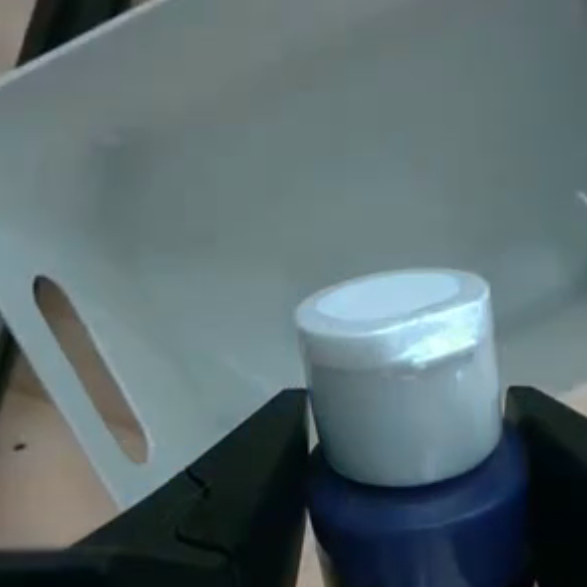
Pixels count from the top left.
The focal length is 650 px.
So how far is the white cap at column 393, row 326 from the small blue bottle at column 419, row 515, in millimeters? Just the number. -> 23
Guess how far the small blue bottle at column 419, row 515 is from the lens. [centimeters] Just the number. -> 7.8
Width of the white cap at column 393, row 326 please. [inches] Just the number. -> 0.9
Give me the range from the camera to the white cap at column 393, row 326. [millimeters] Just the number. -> 77
